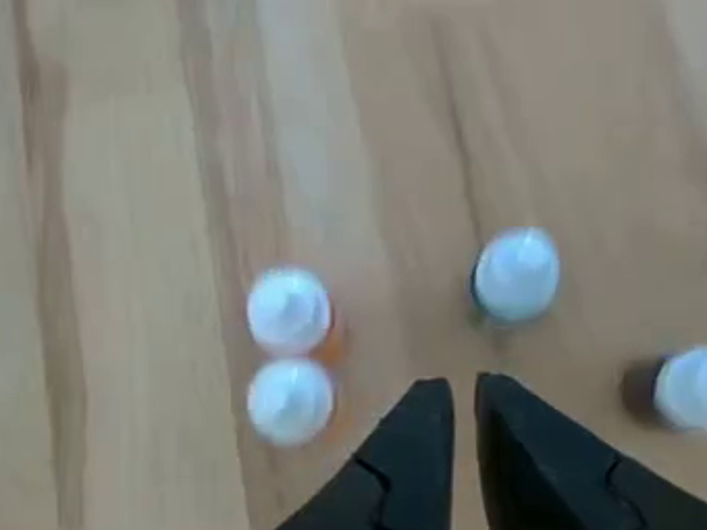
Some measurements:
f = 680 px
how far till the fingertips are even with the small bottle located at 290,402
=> 0.021 meters
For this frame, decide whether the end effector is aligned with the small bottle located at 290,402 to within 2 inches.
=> yep
